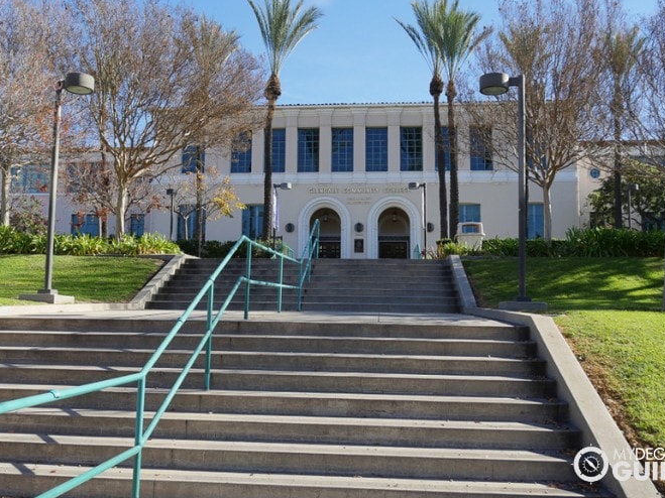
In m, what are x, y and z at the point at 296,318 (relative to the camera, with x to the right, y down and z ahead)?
(-0.51, 0.96, 7.63)

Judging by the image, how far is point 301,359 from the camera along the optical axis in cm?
586

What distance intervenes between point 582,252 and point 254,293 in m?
8.89

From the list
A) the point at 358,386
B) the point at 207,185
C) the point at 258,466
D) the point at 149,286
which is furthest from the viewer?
the point at 207,185

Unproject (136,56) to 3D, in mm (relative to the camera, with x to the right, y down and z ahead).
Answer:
(-5544, -5441, 15478)

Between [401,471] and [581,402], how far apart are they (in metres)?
1.77

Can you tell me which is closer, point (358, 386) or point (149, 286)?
point (358, 386)

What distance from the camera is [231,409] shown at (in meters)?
5.10

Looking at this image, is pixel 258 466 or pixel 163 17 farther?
pixel 163 17

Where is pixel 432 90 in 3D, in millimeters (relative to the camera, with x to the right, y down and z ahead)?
(4285, -6824, 23702)

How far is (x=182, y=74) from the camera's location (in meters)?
16.4

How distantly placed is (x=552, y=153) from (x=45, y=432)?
15671mm

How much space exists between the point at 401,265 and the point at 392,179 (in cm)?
1671

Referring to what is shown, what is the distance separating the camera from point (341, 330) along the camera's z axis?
6.52m

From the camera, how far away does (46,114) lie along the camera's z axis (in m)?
14.0

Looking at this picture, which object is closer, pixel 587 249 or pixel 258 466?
pixel 258 466

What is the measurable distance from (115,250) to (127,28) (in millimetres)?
6295

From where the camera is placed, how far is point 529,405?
5010mm

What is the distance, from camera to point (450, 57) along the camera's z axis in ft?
73.5

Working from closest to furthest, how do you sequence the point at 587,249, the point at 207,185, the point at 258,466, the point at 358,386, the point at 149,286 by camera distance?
the point at 258,466 → the point at 358,386 → the point at 149,286 → the point at 587,249 → the point at 207,185

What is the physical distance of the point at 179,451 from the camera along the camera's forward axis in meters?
4.41

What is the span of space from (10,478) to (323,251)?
2721 centimetres

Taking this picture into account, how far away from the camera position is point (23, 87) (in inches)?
456
